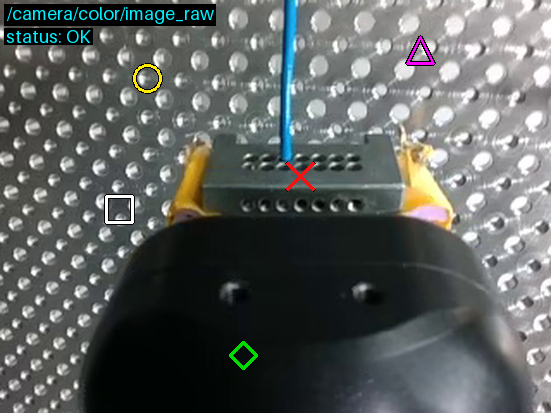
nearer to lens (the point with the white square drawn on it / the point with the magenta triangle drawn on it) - The point with the magenta triangle drawn on it
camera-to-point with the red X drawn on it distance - 0.112 meters
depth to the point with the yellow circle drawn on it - 0.271 meters
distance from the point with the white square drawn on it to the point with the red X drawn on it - 0.207 meters
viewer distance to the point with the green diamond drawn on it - 0.064 meters
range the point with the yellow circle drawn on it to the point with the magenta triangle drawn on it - 0.138 meters
